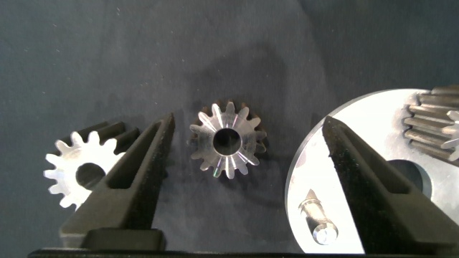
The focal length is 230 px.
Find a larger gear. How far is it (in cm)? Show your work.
Position in the image: (233, 146)
Edges: (226, 105), (230, 178)
Size in pixels = √((230 − 226)² + (178 − 105)²) = 73 px
Actual size ≈ 4.1 cm
Depth = focal length × actual size / size in pixels = 230 × 4.1 / 73 = 12.9 cm
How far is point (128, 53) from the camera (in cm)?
13.7
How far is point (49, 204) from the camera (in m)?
0.16
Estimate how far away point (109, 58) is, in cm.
13.8
